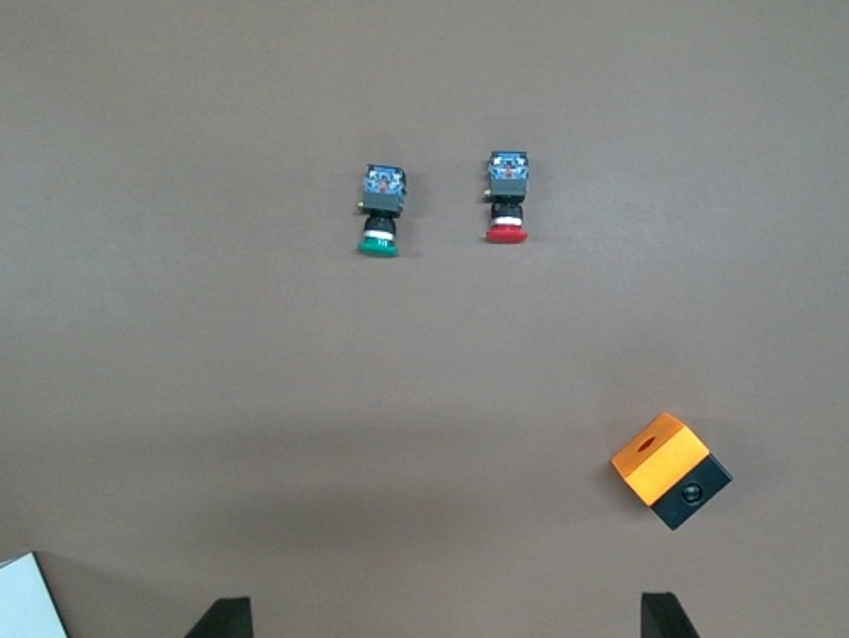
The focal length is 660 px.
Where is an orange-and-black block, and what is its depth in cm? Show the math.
Location: (667, 464)
Endpoints: (638, 433), (702, 504)
Span in the image = √((702 − 638)² + (504 − 433)²) = 96 px
Real span ≈ 8.9 cm
Depth = focal length × real span / span in the image = 660 × 8.9 / 96 = 61.2 cm
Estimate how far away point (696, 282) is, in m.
0.632
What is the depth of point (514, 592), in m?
0.666
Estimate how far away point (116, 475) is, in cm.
65.7
